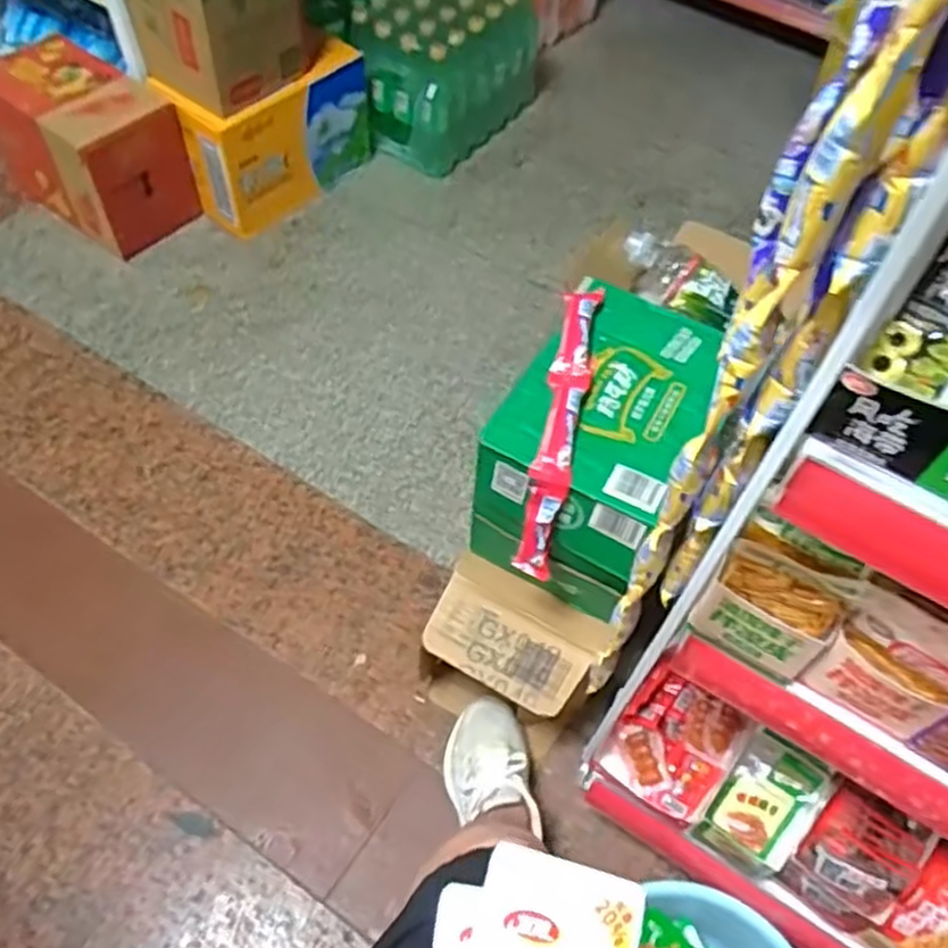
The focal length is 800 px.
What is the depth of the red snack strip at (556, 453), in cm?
79.7
